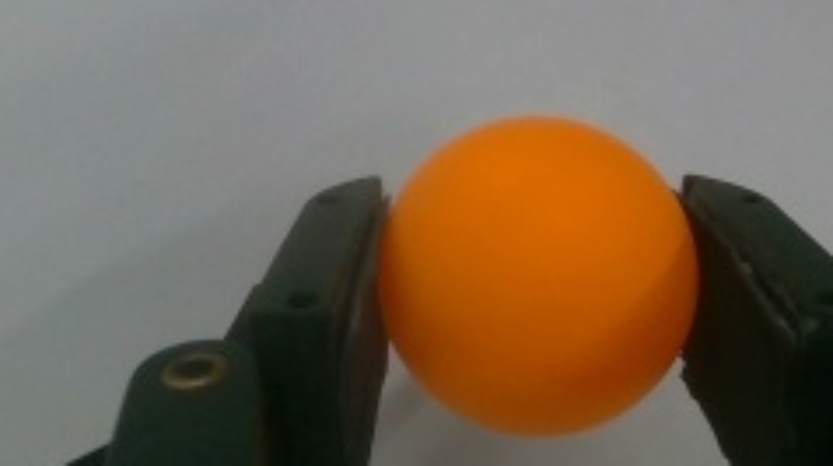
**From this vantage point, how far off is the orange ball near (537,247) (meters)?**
0.072 metres.

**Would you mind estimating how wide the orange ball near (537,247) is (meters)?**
0.034 metres.

